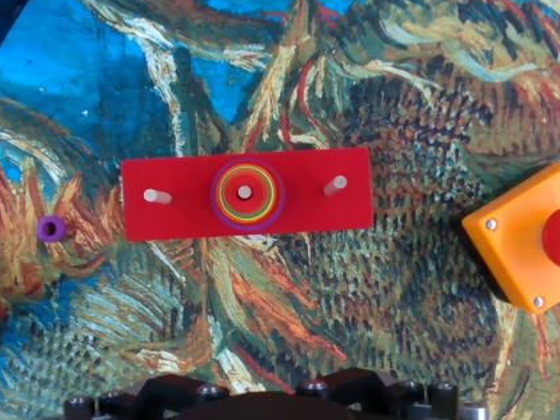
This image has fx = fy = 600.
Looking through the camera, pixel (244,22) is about 44 cm away.
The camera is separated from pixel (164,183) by 43 cm.
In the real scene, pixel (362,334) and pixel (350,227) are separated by 8 cm, point to point.
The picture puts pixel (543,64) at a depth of 44 cm.
